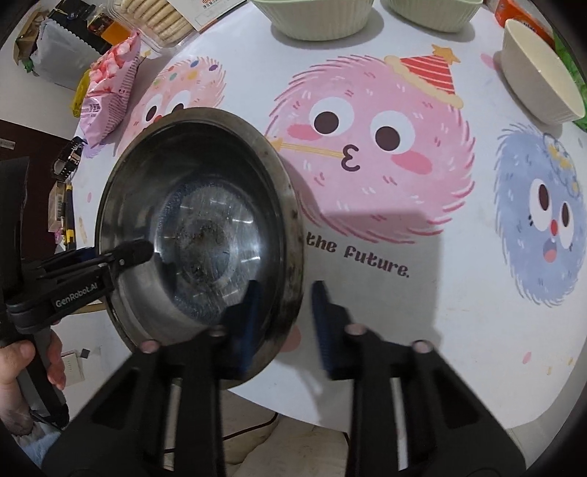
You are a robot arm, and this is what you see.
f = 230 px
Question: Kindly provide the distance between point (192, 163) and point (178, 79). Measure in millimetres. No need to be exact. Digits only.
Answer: 154

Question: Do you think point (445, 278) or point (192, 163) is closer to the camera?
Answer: point (445, 278)

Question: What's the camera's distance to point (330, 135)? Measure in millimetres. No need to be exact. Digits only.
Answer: 152

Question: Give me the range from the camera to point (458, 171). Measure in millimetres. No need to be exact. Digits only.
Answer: 122

